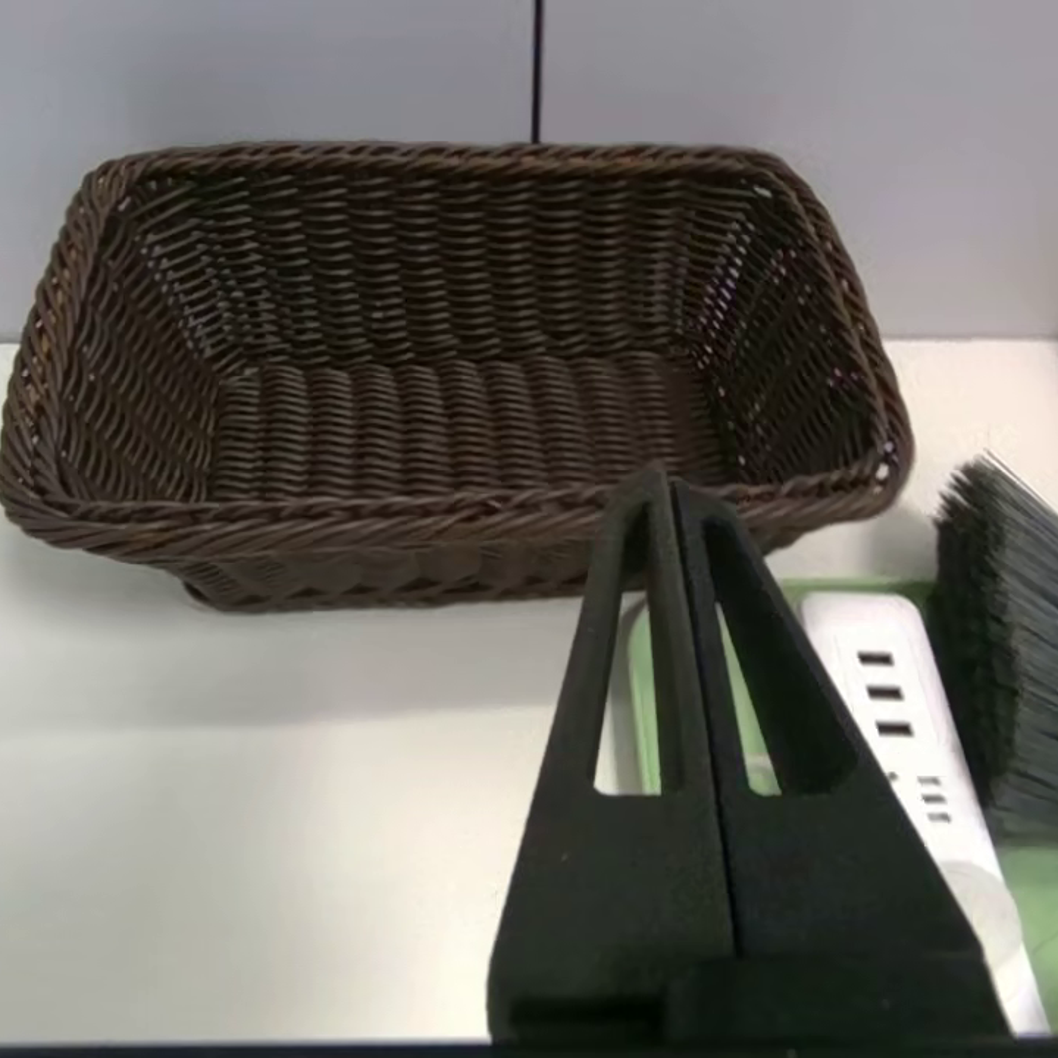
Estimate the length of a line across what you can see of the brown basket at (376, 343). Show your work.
Actual span ≈ 30.1 cm
Edge pixels: (12, 376), (892, 376)
Span in the image = 892 - 12 = 880 px
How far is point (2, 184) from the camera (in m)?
0.400
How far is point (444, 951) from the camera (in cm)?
30.7
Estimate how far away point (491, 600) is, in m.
0.384
